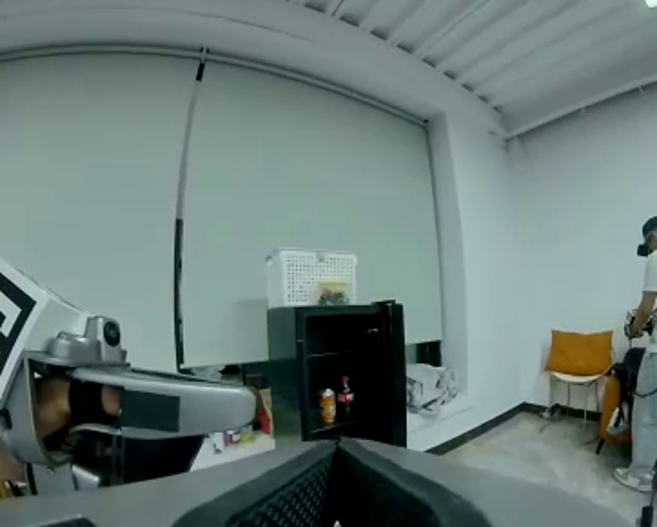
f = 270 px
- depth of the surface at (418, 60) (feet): 6.3
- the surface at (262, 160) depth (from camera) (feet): 5.0
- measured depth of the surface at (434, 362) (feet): 6.5
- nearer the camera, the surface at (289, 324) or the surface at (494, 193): surface at (289, 324)
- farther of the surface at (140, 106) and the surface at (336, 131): surface at (336, 131)
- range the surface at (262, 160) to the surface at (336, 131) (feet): 1.9
